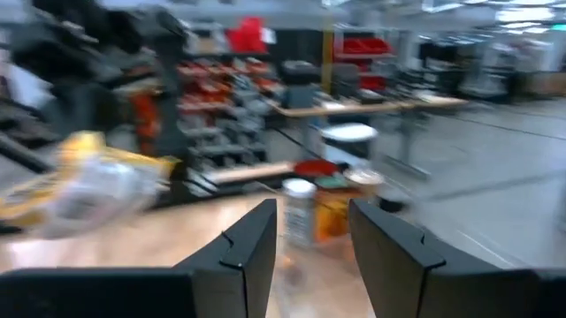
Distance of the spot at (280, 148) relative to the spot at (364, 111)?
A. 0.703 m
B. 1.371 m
B.
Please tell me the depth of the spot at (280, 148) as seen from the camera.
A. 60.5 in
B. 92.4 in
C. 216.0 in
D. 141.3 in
D.
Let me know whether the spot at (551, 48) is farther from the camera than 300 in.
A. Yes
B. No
B.
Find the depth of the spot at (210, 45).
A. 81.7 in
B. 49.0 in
A.
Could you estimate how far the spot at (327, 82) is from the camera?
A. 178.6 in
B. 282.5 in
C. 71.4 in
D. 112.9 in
D.
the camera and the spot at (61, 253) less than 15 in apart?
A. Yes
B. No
B.
